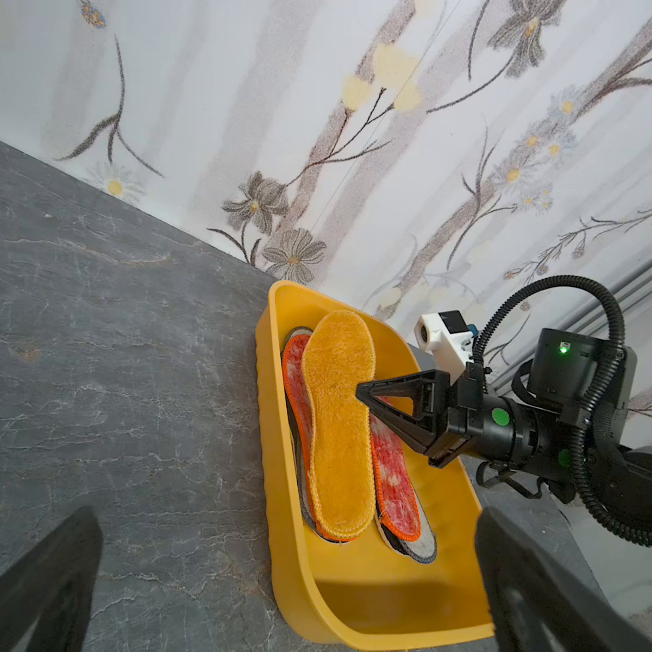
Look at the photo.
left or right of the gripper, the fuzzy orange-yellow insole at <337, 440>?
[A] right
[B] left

A

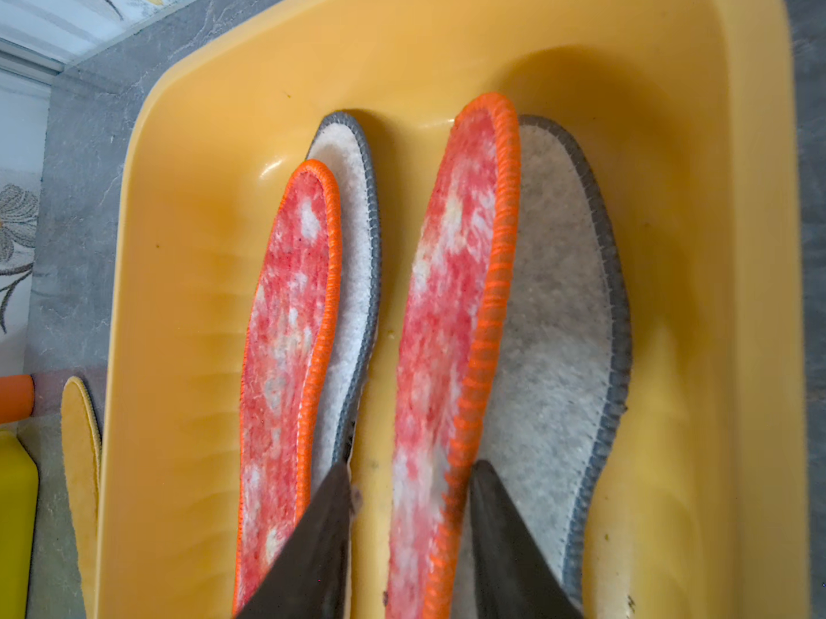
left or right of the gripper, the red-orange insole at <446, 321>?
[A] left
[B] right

B

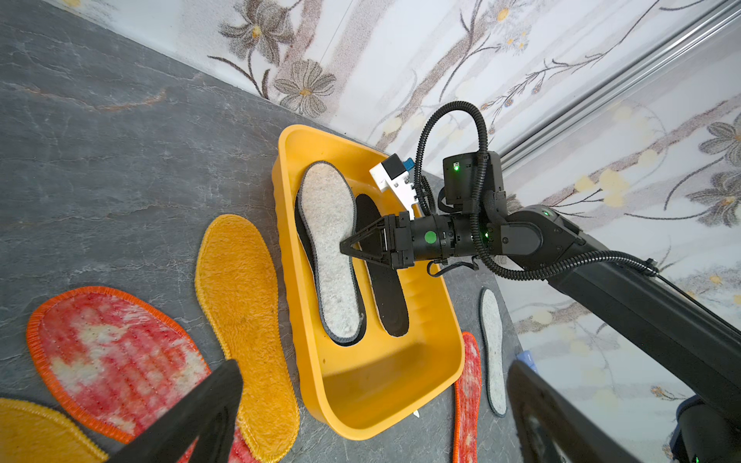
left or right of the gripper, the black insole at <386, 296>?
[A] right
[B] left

A

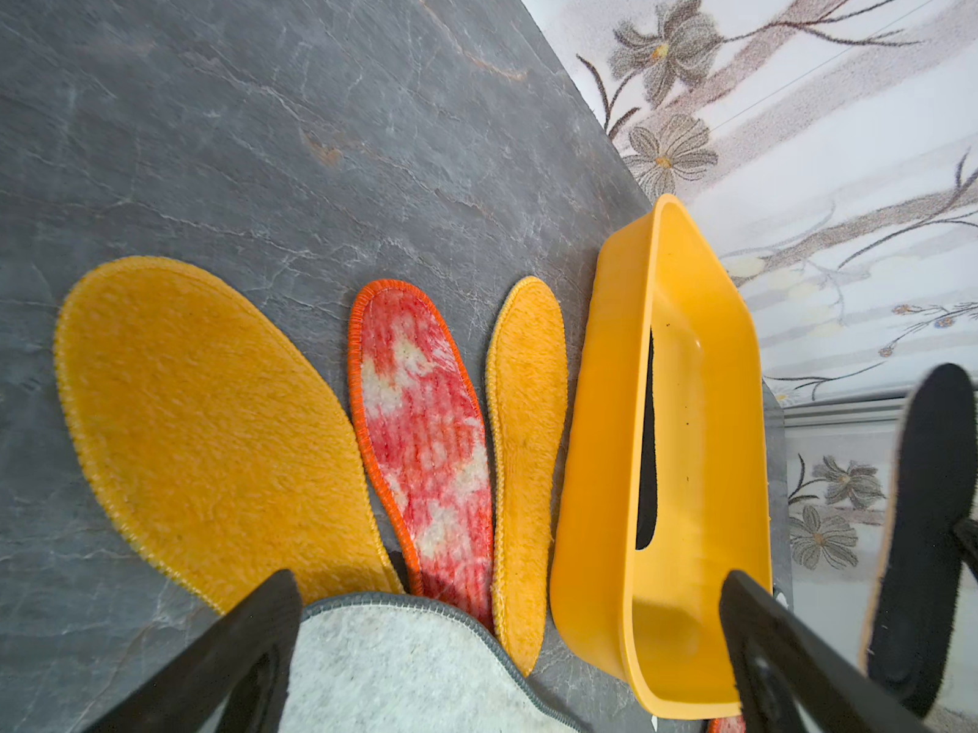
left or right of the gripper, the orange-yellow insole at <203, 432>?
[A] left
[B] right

A

